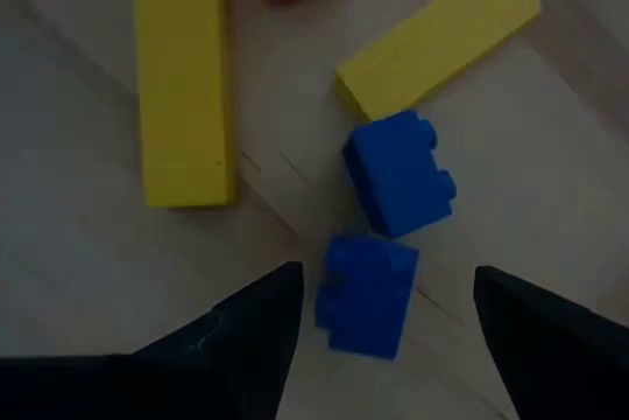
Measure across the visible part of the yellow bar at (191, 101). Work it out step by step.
True size ≈ 2.5 cm
Edges: (140, 104), (227, 100)
Size in the image = sqrt((227 - 140)^2 + (104 - 100)^2) = 87 px
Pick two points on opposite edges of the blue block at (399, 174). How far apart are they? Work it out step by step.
True size ≈ 3.1 cm
Edges: (380, 120), (419, 227)
Size in the image = sqrt((419 - 380)^2 + (227 - 120)^2) = 114 px
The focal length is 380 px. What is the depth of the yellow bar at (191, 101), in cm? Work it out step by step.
Distance from the camera = focal length * true size / size in the image = 380 * 2.5 / 87 = 10.9 cm
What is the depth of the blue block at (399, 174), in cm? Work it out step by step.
Distance from the camera = focal length * true size / size in the image = 380 * 3.1 / 114 = 10.3 cm
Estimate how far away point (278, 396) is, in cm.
8.6
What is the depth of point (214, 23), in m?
0.114
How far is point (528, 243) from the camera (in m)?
0.144
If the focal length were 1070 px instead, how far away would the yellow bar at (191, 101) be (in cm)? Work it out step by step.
Distance from the camera = focal length * true size / size in the image = 1070 * 2.5 / 87 = 30.7 cm
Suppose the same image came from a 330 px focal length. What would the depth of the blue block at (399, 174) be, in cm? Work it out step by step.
Distance from the camera = focal length * true size / size in the image = 330 * 3.1 / 114 = 9.0 cm
